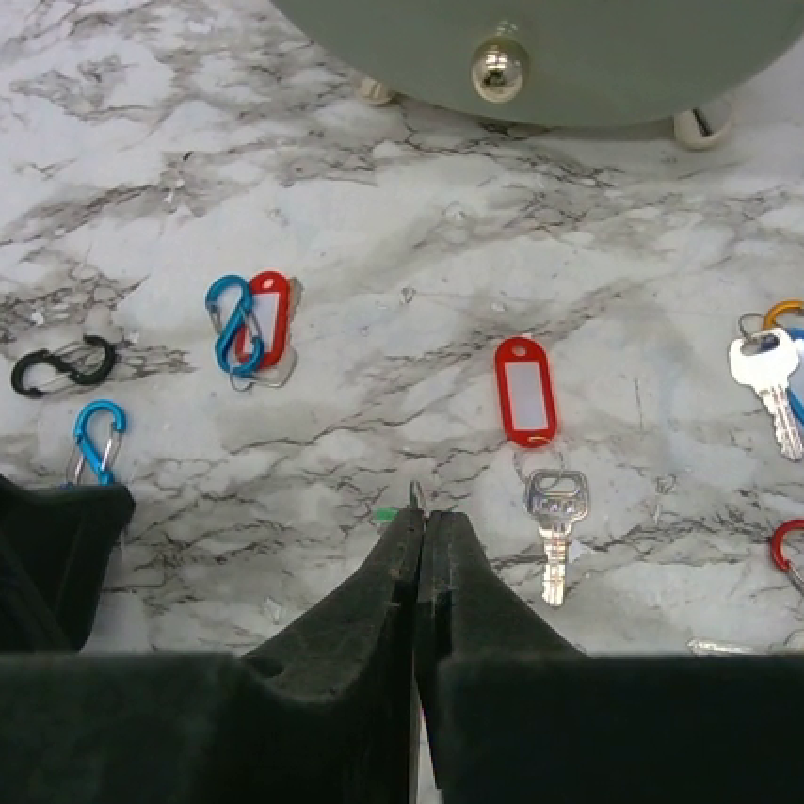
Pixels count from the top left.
Reading the scene right to left like a line of text, which comes first, the silver key at (767, 368) or the blue clip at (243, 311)?
The silver key.
If the photo were rotated 90 degrees clockwise, would the red-tagged key at (524, 377) appear above or below the silver key at (767, 368)?
Above.
In image pixels, stepping by dx = x of the blue clip minus x of the red-tagged key at (524, 377) moves you which way, right or left?
Left.
